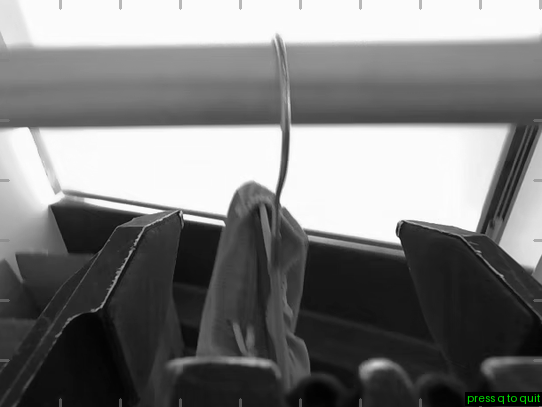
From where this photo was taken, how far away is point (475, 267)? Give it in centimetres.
~7.1 cm
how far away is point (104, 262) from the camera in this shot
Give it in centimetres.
~6.7 cm
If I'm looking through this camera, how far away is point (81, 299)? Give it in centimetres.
~5.9 cm
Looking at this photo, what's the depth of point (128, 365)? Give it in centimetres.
~6.3 cm
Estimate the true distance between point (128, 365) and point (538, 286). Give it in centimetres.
~7.7 cm
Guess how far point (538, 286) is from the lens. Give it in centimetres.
~6.6 cm
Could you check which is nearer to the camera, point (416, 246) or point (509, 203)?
point (416, 246)
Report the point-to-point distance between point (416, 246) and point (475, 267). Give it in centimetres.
~2.7 cm
